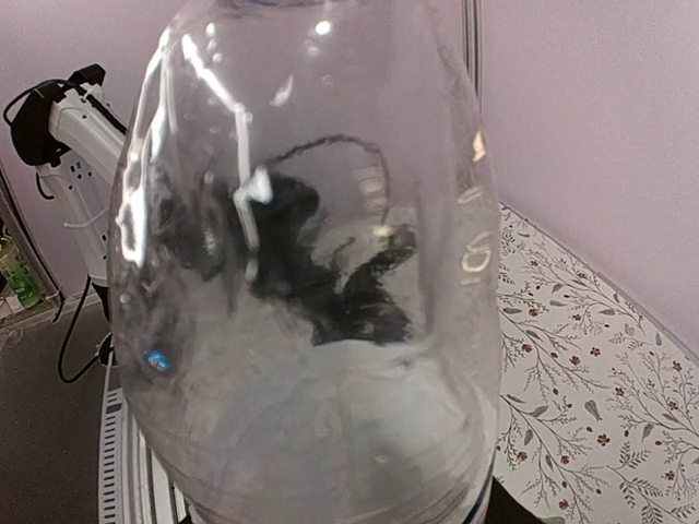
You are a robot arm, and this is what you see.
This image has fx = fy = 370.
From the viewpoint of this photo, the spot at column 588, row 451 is 0.337 meters away.
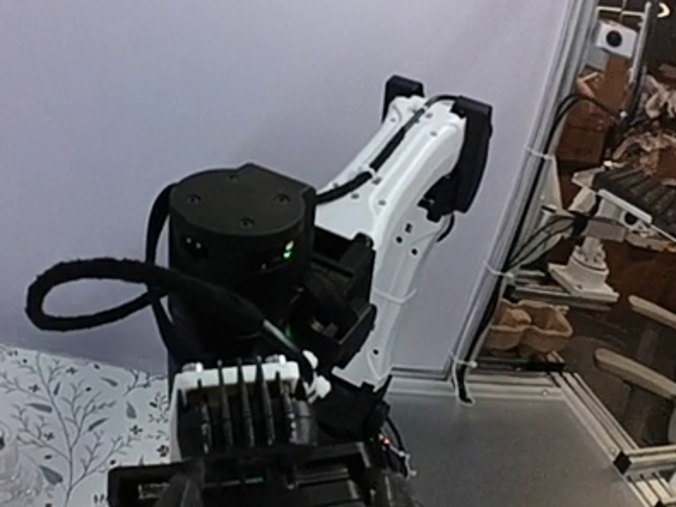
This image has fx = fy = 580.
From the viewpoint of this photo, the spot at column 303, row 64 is 0.680 meters away.
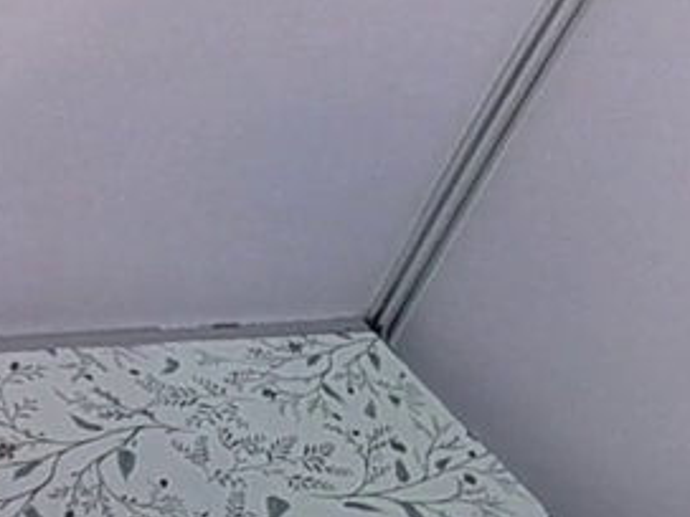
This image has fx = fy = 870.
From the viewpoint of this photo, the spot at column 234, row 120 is 0.706 meters away.
